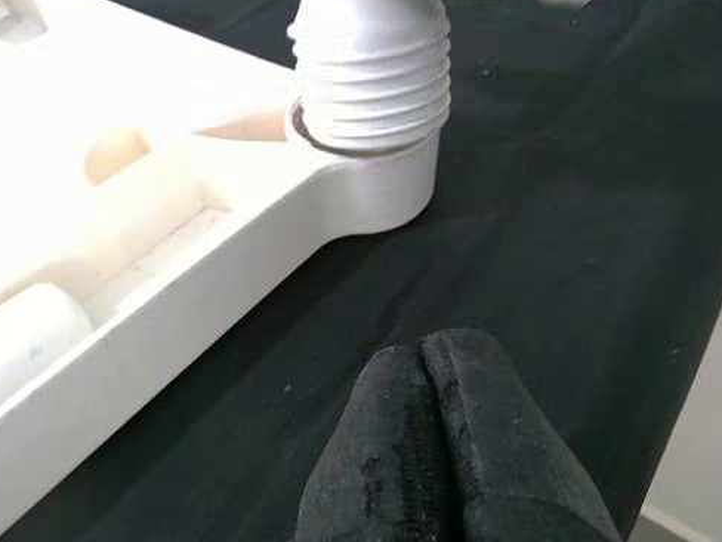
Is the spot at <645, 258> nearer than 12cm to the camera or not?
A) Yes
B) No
B) No
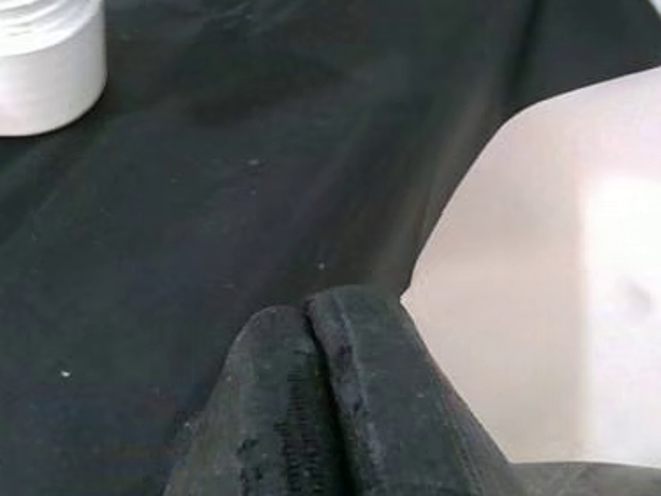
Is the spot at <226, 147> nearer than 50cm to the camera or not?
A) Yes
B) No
A) Yes
